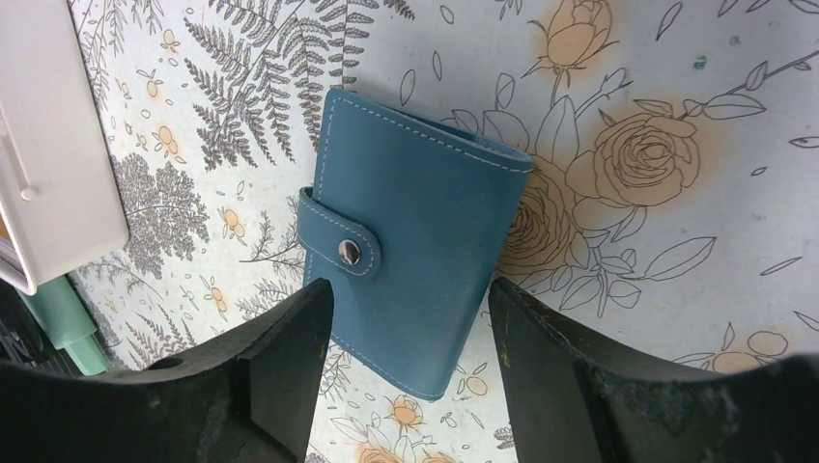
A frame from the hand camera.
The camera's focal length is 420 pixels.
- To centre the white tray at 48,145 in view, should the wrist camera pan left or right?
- Left
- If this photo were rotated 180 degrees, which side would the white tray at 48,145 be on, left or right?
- Right
